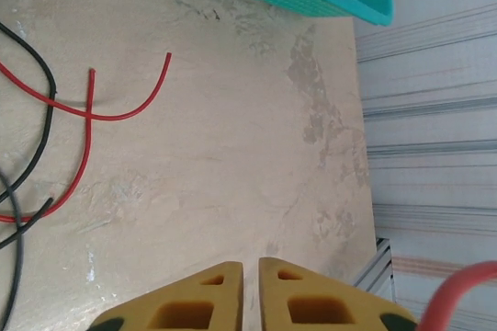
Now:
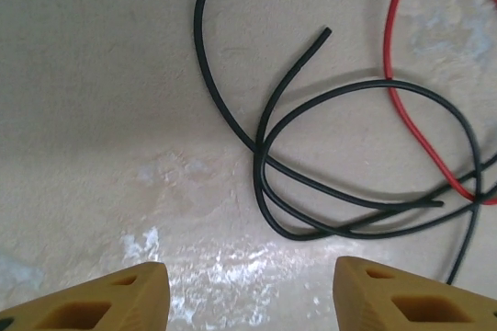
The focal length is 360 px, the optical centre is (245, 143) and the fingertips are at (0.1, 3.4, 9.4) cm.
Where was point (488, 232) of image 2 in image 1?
[40, 245]
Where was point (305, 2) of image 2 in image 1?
out of view
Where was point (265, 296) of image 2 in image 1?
out of view
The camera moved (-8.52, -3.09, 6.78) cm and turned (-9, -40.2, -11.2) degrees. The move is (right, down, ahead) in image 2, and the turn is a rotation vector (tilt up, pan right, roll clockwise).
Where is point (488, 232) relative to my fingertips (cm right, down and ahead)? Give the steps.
Same point in image 1: (40, 245)
Lens distortion: small
With the camera's turn undone = (40, 245) rotated by (9, 40.2, 11.2) degrees = (304, 163)
Disparity in x = 304 − 488 = -184 px
Pixels from centre = 304 − 245 = 59 px
Depth = (focal length × move right − pixels from centre × move ahead) / disparity = (360 × (-8.52) − 59 × 6.78) / (-184) = (-3067.2 − 400.02) / (-184) = -3467.22 / (-184) = 18.8 cm
Right of the camera ≈ 12.9 cm
Down from the camera ≈ 4.7 cm
From the fingertips = (right, down, depth) − fingertips = (12.9, 4.7, 18.8) − (0.1, 3.4, 9.4) = (12.8, 1.3, 9.4) cm
Is that point where the fingertips would close? no
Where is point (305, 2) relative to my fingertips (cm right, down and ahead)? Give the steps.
Same point in image 1: out of view, so can't triangulate
Depth ≈ 14.5 cm
Right of the camera = (x − centre x) × depth / focal length = (305 − 245) × 14.5 / 360 = 2.4 cm
Down from the camera = (y − centre y) × depth / focal length = (2 − 143) × 14.5 / 360 = -5.7 cm
From the fingertips = (right, down, depth) − fingertips = (2.4, -5.7, 14.5) − (0.1, 3.4, 9.4) = (2.3, -9.1, 5.1) cm
Is that point where the fingertips would close? no
